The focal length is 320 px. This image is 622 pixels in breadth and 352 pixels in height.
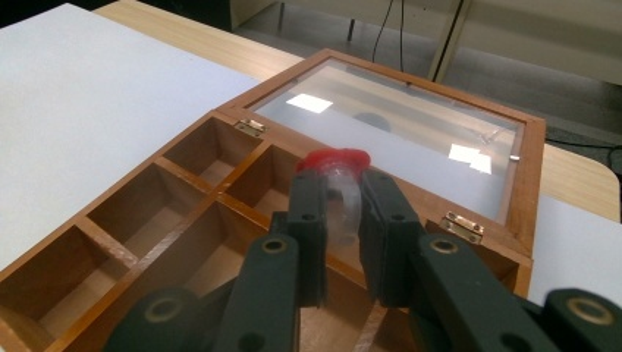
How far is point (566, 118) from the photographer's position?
1.474 m

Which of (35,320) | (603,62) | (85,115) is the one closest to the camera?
(35,320)

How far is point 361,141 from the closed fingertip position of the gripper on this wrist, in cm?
19.4

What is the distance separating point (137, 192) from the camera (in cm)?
23.5

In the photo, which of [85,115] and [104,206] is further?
[85,115]

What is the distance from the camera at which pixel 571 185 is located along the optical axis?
0.319m

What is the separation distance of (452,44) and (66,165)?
1.427 m

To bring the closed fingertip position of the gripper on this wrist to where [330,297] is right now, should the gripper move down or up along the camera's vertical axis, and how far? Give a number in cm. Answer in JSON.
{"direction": "down", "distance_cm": 7.3}

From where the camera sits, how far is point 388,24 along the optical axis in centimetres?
138.9

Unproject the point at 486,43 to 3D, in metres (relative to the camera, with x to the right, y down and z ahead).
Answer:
(0.702, -0.528, 1.264)

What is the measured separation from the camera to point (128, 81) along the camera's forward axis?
0.385 meters

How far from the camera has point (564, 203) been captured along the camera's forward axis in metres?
0.304

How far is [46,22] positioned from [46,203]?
1.218ft

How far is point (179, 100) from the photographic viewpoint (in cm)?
36.2

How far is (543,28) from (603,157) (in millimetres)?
616

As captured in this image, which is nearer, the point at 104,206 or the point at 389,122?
the point at 104,206

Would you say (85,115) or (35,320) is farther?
(85,115)

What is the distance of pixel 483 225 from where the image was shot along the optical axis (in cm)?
20.9

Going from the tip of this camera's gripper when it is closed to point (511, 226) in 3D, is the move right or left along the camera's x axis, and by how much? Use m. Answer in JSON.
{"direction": "right", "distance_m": 0.124}

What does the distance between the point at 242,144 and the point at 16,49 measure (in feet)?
1.327

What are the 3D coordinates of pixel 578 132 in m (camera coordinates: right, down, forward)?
(1.195, -0.191, 1.410)

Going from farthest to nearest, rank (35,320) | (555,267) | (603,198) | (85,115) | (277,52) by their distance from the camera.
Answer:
1. (277,52)
2. (85,115)
3. (603,198)
4. (555,267)
5. (35,320)

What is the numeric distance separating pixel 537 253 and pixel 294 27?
1.931 m

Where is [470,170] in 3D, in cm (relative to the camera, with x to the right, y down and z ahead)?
(13.6, -0.4, 27.1)

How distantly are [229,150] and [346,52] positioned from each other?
5.237ft

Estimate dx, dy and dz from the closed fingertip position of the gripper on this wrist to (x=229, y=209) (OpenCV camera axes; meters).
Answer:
(-0.062, 0.016, 0.099)

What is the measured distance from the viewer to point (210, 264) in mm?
236
